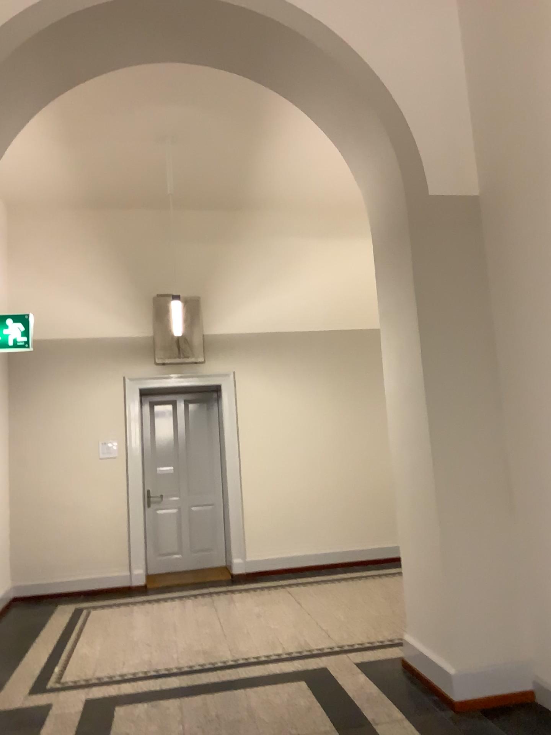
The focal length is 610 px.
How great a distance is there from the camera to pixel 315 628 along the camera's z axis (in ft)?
16.3

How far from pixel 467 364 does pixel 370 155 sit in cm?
156

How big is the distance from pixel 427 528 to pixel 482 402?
86cm

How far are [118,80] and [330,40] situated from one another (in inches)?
71.2

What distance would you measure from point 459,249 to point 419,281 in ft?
1.14

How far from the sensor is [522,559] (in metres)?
3.62

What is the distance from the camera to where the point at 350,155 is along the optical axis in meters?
4.35

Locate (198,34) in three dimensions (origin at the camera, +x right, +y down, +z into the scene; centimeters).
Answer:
(-52, -219, 407)

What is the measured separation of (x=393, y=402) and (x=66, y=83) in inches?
117

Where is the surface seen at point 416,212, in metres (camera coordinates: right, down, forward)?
(0.87, -0.95, 3.81)

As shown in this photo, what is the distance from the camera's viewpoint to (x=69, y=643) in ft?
16.1

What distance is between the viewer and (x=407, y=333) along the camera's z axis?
12.6 feet

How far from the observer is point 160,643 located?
4.88 m

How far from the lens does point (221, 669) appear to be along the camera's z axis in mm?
4332

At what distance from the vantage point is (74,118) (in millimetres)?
4852

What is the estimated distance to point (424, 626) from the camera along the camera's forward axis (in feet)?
12.7

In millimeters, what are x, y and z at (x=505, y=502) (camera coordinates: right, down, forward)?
(1372, 823, 3689)

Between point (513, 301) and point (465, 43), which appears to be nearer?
point (513, 301)

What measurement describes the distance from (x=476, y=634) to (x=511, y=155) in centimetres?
276
